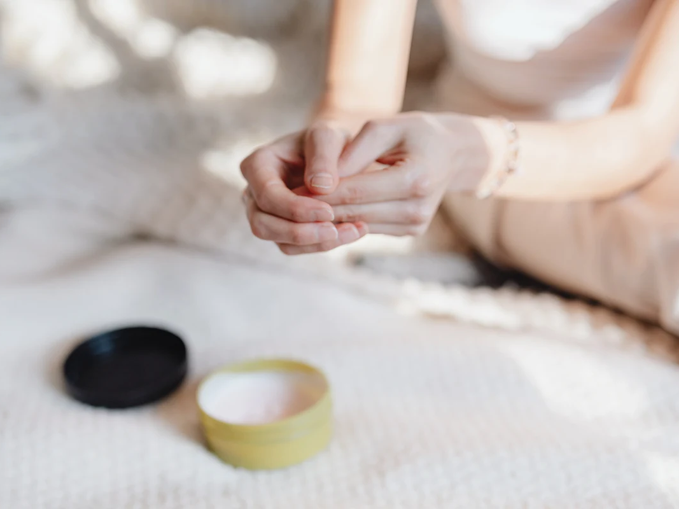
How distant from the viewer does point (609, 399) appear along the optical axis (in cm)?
67

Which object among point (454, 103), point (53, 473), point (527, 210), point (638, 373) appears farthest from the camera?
point (454, 103)

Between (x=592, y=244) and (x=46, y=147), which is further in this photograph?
(x=46, y=147)

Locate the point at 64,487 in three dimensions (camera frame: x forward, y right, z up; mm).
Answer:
(572, -224, -189)

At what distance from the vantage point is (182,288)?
0.84 metres

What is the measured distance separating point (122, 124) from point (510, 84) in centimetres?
60

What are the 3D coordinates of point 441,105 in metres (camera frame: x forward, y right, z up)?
(1.09, 0.16, 0.23)

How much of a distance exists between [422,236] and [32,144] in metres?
0.60

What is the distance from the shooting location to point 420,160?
24.2 inches

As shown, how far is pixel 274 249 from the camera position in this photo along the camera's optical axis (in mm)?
896

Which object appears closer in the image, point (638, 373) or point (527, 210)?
point (638, 373)

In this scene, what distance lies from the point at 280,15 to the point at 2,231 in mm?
615

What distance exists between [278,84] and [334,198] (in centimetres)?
70

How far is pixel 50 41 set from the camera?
1129 millimetres

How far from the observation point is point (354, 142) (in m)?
0.61

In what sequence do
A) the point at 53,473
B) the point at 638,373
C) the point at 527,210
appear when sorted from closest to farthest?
1. the point at 53,473
2. the point at 638,373
3. the point at 527,210

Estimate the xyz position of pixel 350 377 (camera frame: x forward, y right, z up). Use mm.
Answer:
(705, 12, -124)

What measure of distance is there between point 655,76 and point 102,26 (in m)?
0.85

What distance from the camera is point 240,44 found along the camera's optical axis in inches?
48.1

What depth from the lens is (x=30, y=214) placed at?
0.96 meters

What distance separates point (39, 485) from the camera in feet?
1.88

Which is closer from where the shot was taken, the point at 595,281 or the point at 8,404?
the point at 8,404

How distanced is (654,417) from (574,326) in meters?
0.16
